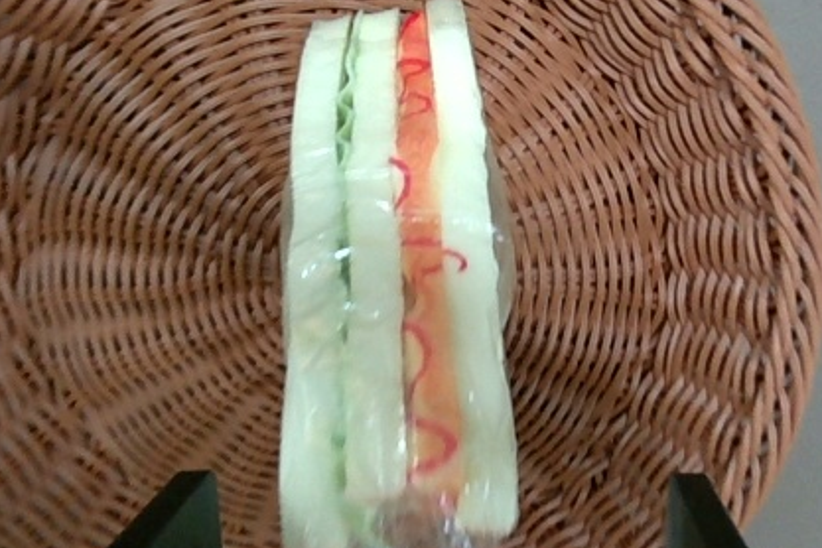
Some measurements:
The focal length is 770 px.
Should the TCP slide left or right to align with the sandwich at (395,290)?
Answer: left
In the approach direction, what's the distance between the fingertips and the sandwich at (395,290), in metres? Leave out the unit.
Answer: 0.01
